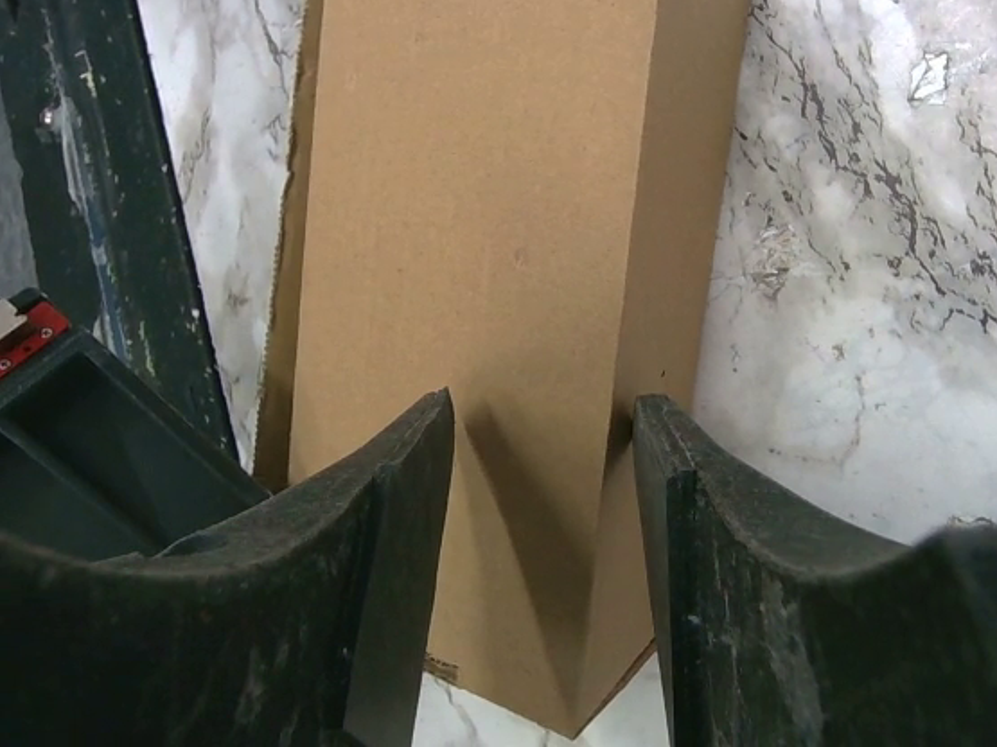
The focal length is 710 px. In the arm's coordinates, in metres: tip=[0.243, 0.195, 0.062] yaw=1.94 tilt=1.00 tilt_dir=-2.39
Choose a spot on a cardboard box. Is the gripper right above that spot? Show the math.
Cardboard box: pixel (512, 140)
Spot straight below the gripper: (542, 406)
Offset right in the image: about -0.006 m
Offset up in the image: about 0.057 m
Image right, in the arm's axes = (cos(yaw), sin(yaw)) = (cos(1.94), sin(1.94)) = (-0.361, 0.933)
Image up, in the arm's axes = (-sin(yaw), cos(yaw)) = (-0.933, -0.361)
Move = offset right * image right + offset up * image up = -0.006 * (-0.361, 0.933) + 0.057 * (-0.933, -0.361) = (-0.051, -0.026) m
New position = tip + move = (0.243, 0.195) + (-0.051, -0.026) = (0.192, 0.169) m
Distance to move = sqrt((-0.051)^2 + (-0.026)^2) = 0.057 m
Lined up (within 0.02 m)? 0.057 >= 0.02, so no
